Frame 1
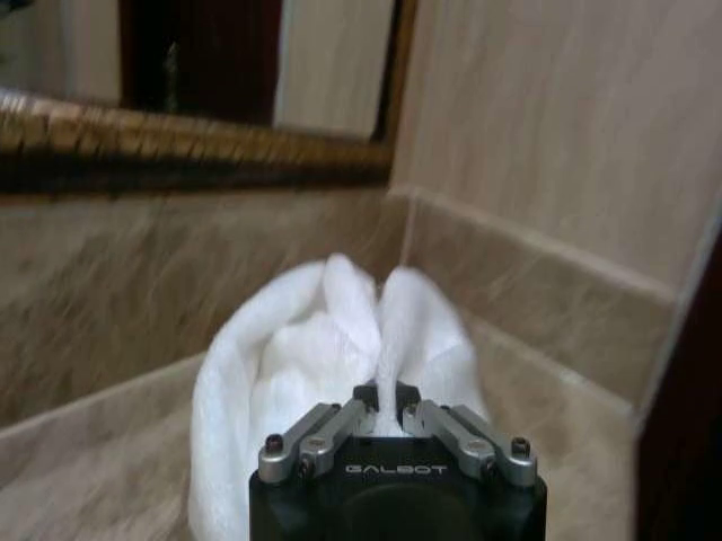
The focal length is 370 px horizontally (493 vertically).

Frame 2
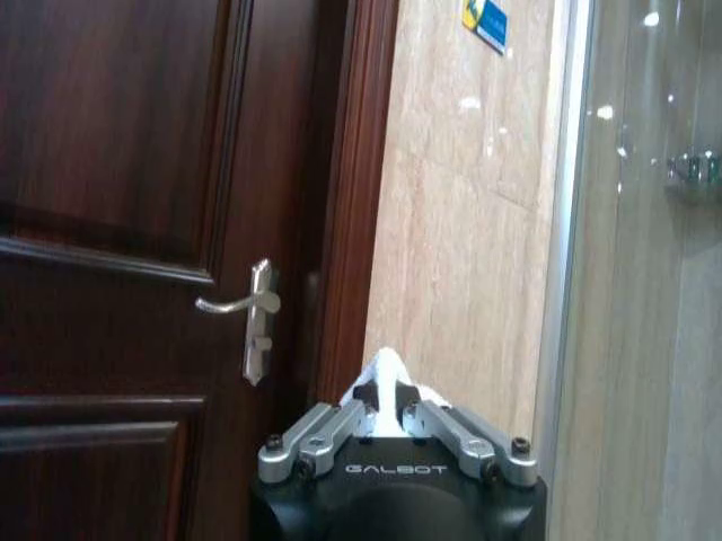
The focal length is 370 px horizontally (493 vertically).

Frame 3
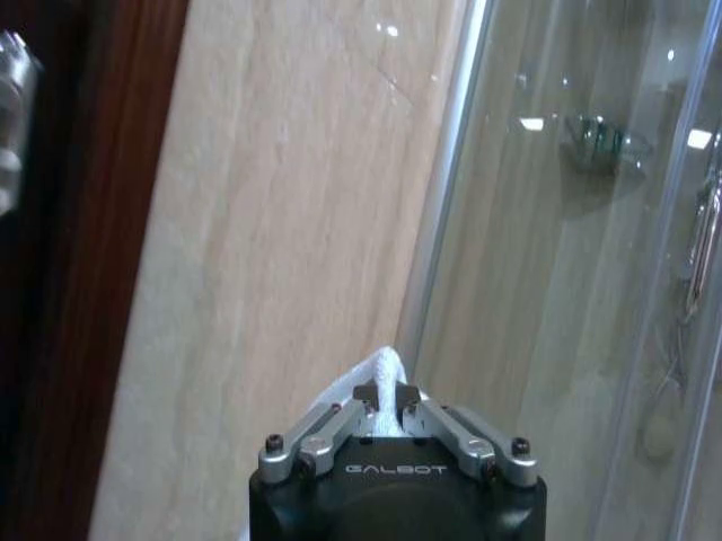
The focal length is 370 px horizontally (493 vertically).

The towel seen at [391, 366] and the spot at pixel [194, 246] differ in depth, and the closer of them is the towel seen at [391, 366].
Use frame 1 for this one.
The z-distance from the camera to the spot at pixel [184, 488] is 10in.
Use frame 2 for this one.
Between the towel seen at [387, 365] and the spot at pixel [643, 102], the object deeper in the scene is the spot at pixel [643, 102].
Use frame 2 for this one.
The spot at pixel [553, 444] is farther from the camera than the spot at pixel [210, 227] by 9in.
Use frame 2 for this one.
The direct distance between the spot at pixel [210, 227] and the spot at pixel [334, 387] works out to 10in.
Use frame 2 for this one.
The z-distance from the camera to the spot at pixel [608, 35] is 32in.
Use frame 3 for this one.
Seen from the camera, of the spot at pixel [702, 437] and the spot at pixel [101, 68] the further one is the spot at pixel [702, 437].
